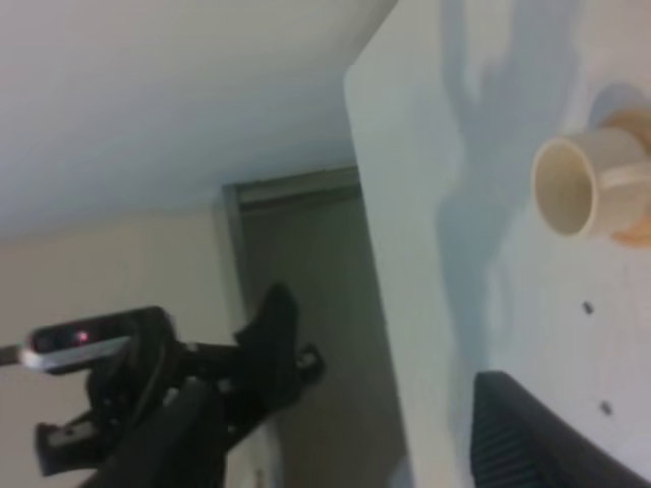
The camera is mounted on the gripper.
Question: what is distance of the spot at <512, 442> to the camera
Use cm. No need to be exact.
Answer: 9cm

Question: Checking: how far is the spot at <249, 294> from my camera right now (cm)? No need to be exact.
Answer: 148cm

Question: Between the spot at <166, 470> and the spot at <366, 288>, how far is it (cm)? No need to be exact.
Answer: 149cm

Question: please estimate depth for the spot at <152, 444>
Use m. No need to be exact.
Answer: 0.09m

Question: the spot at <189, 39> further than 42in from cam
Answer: no

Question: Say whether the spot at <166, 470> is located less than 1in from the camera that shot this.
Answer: no

